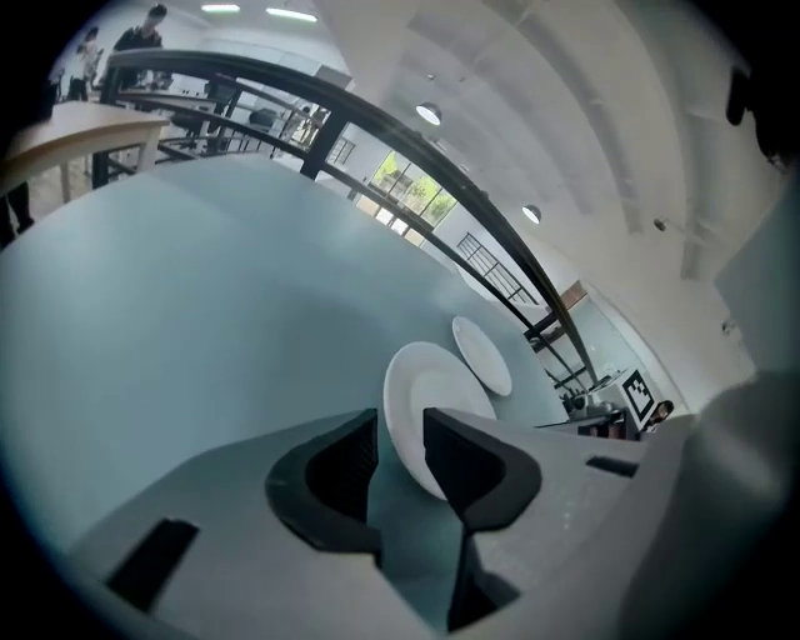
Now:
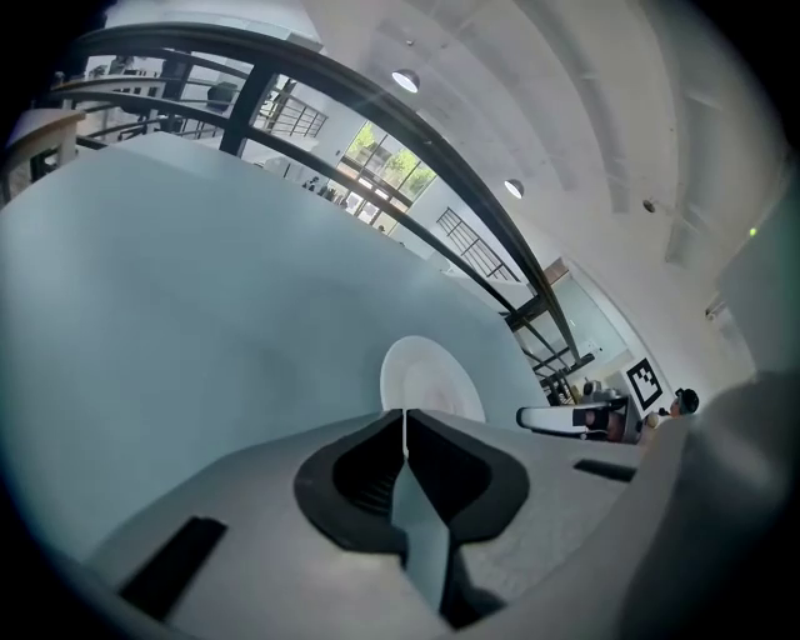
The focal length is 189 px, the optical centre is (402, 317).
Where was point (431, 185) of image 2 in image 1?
[452, 211]
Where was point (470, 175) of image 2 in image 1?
[497, 214]
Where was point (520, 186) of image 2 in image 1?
[537, 212]
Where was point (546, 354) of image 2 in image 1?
[565, 375]
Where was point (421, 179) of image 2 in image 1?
[442, 205]
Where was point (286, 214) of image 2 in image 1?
[385, 241]
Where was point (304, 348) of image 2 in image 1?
[424, 316]
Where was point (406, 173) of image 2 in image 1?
[428, 199]
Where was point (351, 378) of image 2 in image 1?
[446, 336]
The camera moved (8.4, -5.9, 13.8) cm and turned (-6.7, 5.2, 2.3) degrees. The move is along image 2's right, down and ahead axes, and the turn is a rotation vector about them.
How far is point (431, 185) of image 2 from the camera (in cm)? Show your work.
Match in image 1: (452, 211)
Lens distortion: too large to triangulate
Estimated depth ≈ 653.1 cm
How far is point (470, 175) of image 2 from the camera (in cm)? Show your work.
Match in image 1: (497, 214)
Lens distortion: too large to triangulate
Estimated depth ≈ 43.6 cm
